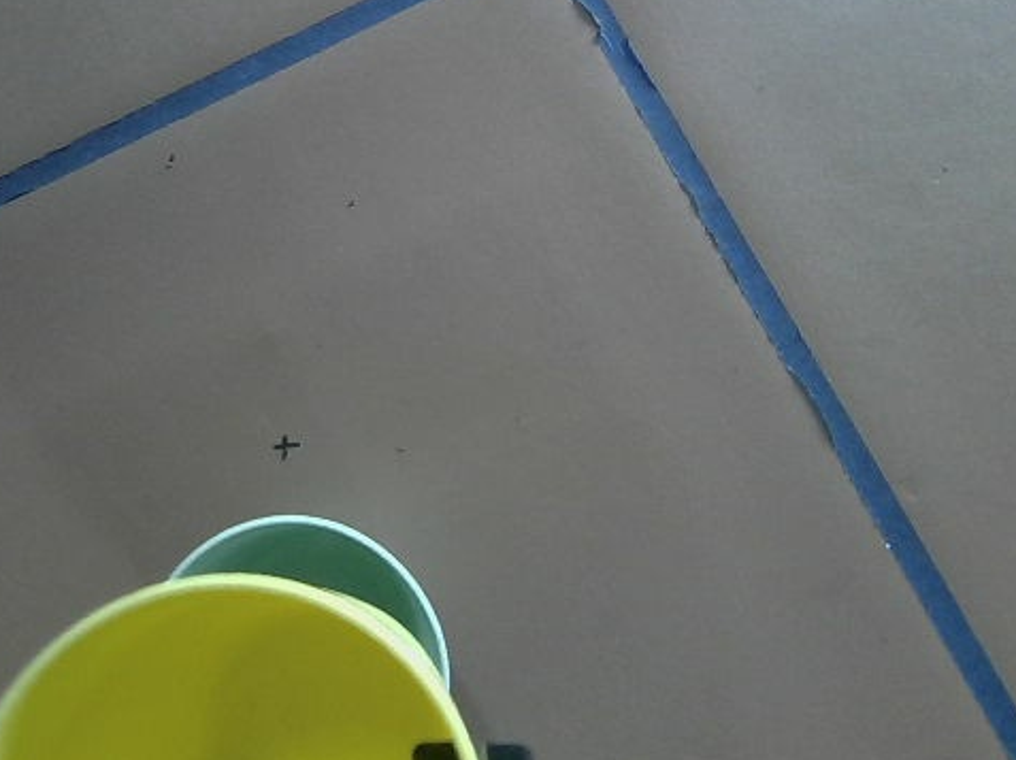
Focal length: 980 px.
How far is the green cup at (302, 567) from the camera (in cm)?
30.7
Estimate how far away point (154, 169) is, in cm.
34.1
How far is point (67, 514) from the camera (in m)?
0.32
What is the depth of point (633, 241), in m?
0.34
